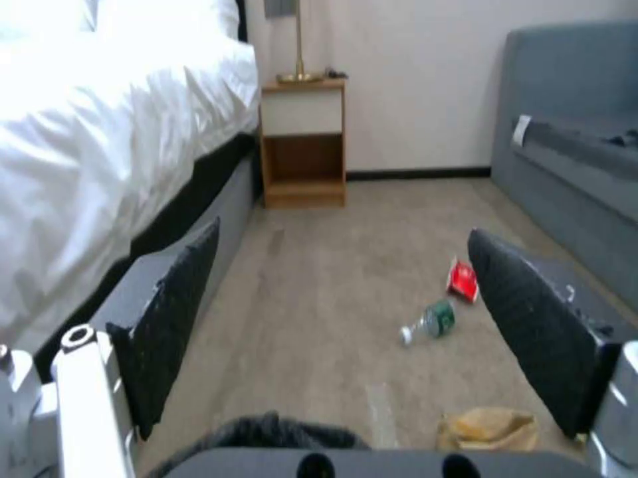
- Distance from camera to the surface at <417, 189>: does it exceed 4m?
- no
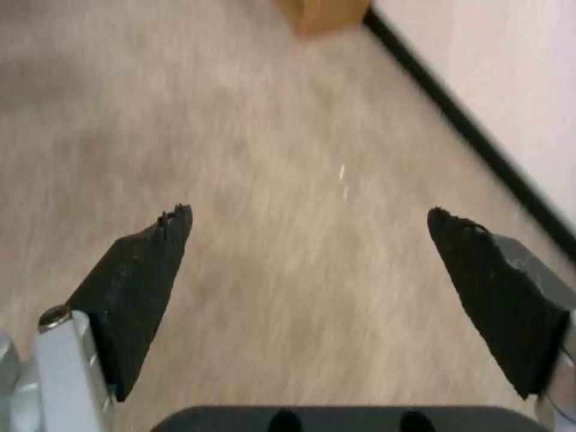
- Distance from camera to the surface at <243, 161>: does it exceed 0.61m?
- no
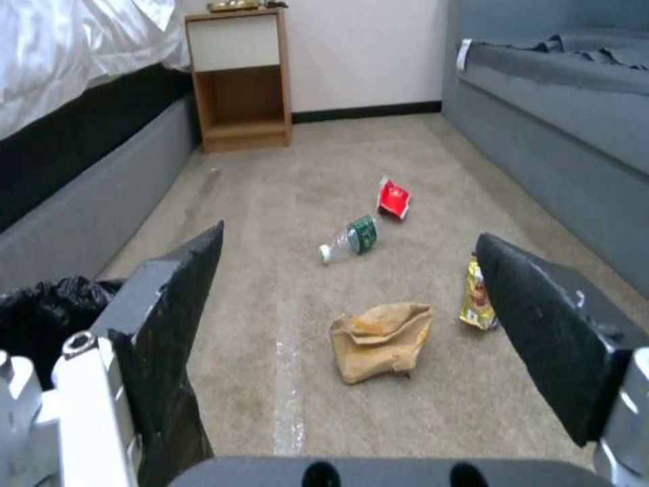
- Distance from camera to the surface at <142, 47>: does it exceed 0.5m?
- yes
